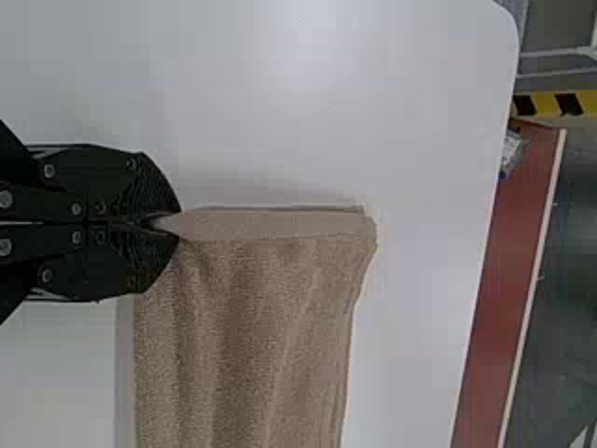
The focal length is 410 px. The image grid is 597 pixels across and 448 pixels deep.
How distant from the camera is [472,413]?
92.68 inches

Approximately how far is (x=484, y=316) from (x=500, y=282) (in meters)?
0.214

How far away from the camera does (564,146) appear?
2.363m

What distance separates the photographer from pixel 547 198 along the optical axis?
2.374 m

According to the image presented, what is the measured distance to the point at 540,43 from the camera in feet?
5.890

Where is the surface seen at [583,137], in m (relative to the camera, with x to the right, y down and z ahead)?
(1.817, -0.555, 2.519)

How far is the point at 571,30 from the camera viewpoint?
169.1cm

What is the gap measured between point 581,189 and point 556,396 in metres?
1.717

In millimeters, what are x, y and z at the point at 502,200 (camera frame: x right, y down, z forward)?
(1052, -120, 2052)

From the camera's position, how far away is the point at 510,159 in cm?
180.9

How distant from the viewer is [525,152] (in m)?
2.102

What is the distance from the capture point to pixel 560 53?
5.151 feet

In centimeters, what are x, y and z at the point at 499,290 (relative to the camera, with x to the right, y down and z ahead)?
(112.1, 37.1, 222.9)

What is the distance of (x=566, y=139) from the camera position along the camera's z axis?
93.15 inches
